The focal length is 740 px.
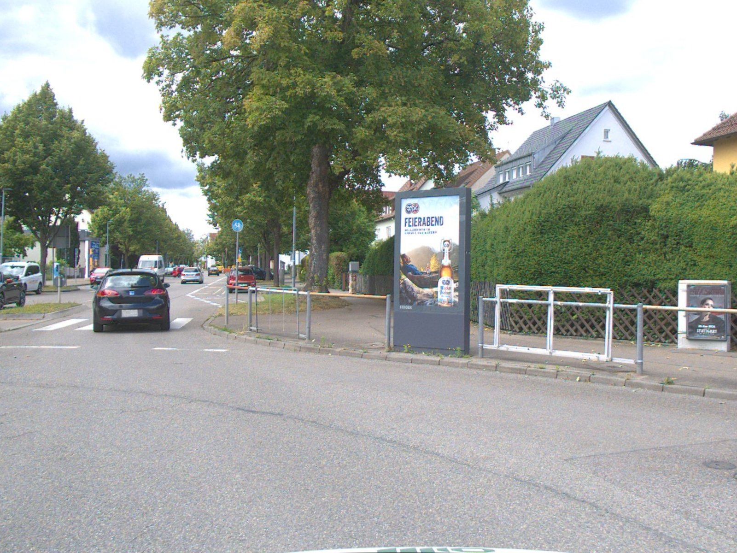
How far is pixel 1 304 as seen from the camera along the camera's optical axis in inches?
1085

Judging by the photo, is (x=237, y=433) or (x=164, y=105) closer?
(x=237, y=433)

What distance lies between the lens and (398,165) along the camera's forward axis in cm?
1960

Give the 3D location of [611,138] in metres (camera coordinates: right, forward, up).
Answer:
(16.67, 50.29, 9.02)

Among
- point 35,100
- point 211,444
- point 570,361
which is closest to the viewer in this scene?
point 211,444

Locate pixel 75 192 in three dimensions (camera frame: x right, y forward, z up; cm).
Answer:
(-1943, 5023, 533)

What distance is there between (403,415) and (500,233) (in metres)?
8.02

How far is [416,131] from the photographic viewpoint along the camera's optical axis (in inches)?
817

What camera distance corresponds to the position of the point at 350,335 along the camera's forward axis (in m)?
14.7

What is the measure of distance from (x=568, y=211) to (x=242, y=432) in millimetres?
8762

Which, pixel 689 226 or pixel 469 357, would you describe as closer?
pixel 469 357

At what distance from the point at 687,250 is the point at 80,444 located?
1030 centimetres

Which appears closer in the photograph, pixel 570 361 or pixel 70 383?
pixel 70 383

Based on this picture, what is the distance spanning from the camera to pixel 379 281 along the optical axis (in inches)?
1184

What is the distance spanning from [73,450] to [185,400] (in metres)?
2.20

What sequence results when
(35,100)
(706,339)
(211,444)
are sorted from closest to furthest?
(211,444), (706,339), (35,100)

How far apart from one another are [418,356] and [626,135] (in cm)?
4360

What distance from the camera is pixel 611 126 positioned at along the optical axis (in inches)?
1980

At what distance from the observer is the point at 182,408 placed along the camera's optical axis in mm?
8361

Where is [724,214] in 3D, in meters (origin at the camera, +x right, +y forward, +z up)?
(6.00, 12.31, 1.00)

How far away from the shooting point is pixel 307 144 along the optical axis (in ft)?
69.0

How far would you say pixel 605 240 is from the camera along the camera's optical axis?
1352 cm

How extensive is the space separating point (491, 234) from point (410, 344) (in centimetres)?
427
